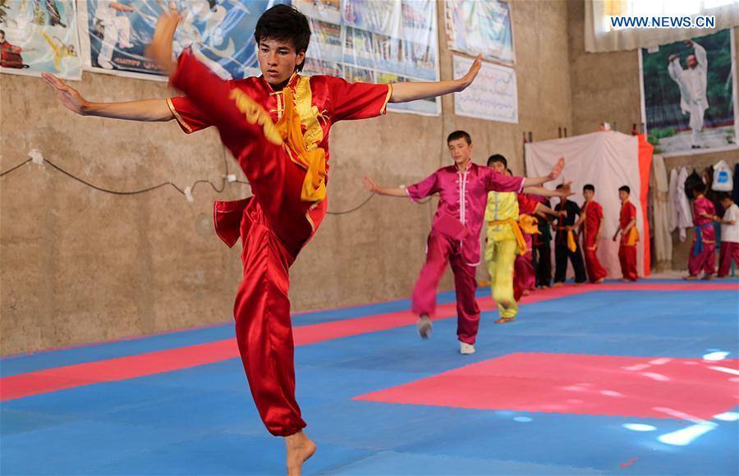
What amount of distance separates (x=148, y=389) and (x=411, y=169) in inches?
285

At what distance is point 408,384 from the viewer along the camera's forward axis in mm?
4223

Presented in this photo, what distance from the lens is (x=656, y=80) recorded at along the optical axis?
46.5ft

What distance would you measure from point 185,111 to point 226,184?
19.8ft

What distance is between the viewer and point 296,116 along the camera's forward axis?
2.48 metres

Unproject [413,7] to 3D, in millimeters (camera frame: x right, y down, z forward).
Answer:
(642, -3368, 11047)

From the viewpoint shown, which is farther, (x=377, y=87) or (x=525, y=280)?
(x=525, y=280)

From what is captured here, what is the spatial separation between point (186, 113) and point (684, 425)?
7.35 feet

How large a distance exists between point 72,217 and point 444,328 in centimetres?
361

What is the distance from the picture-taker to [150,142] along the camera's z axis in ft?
25.5

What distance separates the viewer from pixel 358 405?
370 cm

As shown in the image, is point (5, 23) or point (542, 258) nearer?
point (5, 23)

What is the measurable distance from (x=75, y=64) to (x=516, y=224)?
14.4 ft

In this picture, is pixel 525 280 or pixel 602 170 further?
pixel 602 170

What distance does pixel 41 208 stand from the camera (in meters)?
6.83

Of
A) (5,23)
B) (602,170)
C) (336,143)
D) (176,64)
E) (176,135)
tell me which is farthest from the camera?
(602,170)

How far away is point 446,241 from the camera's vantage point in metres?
5.23

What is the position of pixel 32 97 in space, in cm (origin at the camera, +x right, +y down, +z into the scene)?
(-304, -127, 682)

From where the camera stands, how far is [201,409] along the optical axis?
379cm

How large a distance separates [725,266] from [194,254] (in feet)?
26.2

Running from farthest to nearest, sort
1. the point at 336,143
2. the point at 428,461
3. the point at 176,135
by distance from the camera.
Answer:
the point at 336,143
the point at 176,135
the point at 428,461

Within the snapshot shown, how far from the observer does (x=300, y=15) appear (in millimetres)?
2533

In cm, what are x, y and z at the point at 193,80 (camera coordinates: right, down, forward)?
(-49, -43, 208)
